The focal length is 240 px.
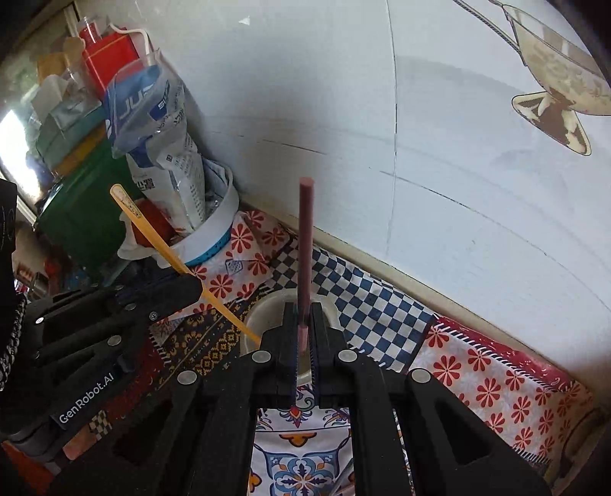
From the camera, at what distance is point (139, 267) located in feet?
1.102

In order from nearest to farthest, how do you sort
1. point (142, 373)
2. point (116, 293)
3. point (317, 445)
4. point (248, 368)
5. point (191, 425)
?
point (191, 425) → point (248, 368) → point (116, 293) → point (317, 445) → point (142, 373)

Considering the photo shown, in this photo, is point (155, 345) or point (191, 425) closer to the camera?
point (191, 425)

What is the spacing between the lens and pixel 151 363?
0.299 meters

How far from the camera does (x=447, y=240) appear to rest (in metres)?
0.173

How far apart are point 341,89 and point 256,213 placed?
0.263m

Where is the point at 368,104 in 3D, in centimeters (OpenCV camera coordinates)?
(4.7, -10.0, 13.2)

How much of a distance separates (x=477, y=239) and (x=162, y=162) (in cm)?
30.2

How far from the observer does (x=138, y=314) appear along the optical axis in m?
0.092

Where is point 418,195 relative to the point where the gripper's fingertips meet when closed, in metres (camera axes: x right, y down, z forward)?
(0.092, -0.080, 0.035)

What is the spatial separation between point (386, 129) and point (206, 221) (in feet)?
0.797

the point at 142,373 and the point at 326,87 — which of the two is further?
the point at 142,373

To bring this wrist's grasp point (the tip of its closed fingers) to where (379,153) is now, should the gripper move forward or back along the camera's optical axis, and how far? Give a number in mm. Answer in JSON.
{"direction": "forward", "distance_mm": 31}

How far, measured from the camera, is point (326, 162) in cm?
20.8

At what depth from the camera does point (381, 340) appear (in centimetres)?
25.6

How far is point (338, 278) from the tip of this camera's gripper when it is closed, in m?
0.194

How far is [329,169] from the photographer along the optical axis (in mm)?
213

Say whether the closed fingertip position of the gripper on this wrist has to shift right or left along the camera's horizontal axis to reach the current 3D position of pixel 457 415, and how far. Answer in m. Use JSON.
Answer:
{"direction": "right", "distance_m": 0.046}

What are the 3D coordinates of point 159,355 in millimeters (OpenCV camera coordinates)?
(-225, 166, 305)

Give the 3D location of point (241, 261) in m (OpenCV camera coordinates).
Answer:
(-0.088, 0.014, 0.359)

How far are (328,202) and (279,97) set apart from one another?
0.410ft

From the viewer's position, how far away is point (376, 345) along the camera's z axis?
255mm

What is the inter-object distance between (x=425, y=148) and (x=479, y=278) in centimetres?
13.1

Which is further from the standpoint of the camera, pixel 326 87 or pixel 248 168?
pixel 248 168

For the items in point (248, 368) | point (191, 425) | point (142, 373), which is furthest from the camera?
point (142, 373)

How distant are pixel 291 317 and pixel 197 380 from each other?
5.3 centimetres

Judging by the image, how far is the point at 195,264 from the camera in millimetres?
362
